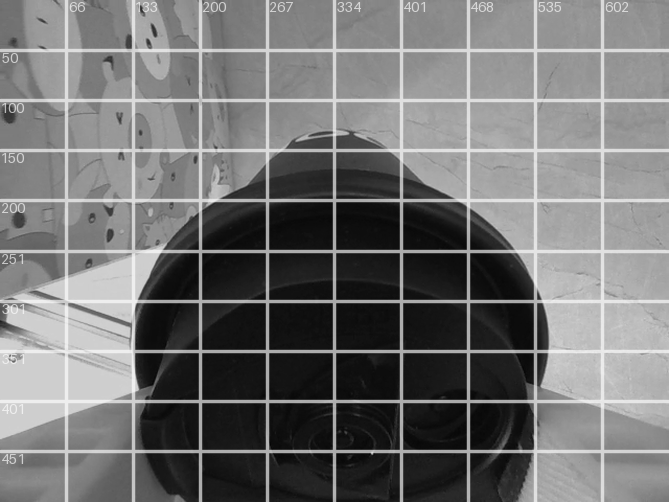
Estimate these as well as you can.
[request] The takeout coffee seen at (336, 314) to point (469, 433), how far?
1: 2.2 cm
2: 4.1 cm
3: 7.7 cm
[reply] 2
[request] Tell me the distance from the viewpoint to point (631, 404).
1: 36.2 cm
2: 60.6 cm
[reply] 1
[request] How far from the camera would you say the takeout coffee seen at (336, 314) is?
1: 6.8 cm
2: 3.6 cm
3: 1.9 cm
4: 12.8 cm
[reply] 1
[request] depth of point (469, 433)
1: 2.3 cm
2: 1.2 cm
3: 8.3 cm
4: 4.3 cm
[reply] 3
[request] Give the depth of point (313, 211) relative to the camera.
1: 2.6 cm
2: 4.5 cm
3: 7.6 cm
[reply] 3
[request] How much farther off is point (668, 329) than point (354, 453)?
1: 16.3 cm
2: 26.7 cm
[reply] 2
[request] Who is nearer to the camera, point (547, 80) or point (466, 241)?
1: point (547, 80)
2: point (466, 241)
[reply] 2
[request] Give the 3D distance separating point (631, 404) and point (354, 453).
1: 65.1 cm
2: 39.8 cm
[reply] 2
